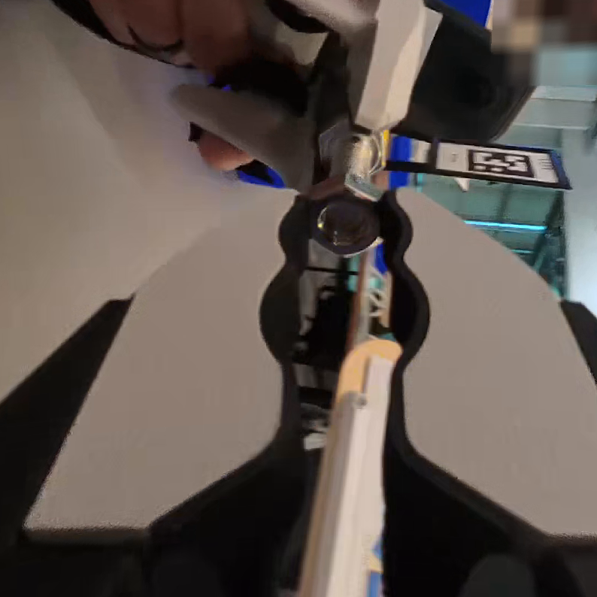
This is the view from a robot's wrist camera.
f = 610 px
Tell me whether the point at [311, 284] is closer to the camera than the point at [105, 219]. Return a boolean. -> false
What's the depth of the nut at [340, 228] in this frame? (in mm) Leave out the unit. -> 131
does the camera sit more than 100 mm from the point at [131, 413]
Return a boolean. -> false
